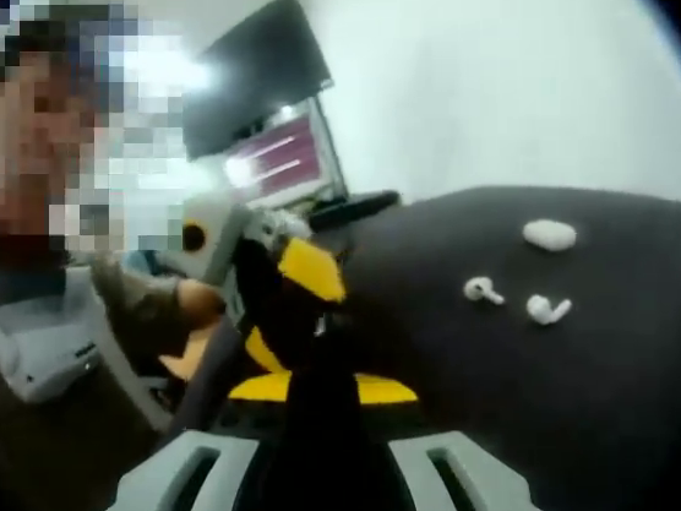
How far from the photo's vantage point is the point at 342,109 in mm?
1630

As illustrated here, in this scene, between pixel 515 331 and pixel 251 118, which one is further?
pixel 251 118

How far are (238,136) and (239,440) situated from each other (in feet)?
3.04

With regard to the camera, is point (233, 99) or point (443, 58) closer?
point (443, 58)

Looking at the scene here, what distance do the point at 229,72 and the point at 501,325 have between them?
36.82 inches

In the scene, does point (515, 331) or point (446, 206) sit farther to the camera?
point (446, 206)

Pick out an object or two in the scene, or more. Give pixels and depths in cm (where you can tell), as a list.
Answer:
- monitor (281, 162): 75.8 cm
- counter (617, 389)

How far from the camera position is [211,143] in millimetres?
812

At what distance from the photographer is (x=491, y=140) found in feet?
1.94

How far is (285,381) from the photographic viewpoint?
95 mm

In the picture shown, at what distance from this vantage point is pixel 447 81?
24.76 inches

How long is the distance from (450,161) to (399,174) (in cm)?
44.7

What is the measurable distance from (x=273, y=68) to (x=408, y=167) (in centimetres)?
76.6

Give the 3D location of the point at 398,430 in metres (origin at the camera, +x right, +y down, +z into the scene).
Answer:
(0.018, 0.052, 0.063)

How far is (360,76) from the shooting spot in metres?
1.15

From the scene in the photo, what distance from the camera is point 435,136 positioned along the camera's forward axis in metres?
0.85

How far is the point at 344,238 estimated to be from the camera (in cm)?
52.4

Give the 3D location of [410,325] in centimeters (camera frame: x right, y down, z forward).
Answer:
(5.0, 4.9, 17.2)
